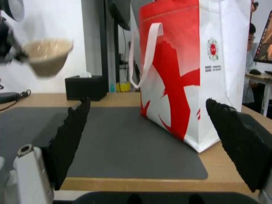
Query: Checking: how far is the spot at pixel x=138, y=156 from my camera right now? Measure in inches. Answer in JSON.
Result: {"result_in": 14.1}
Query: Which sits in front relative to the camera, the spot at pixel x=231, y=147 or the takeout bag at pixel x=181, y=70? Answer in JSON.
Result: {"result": "spot at pixel x=231, y=147"}
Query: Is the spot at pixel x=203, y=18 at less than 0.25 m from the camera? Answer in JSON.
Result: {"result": false}
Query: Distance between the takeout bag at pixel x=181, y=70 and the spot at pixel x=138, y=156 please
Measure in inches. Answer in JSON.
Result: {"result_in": 7.8}
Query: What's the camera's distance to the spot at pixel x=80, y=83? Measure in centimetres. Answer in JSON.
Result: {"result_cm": 75.0}
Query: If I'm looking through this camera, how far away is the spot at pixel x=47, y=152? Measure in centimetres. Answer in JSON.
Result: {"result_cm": 7.1}
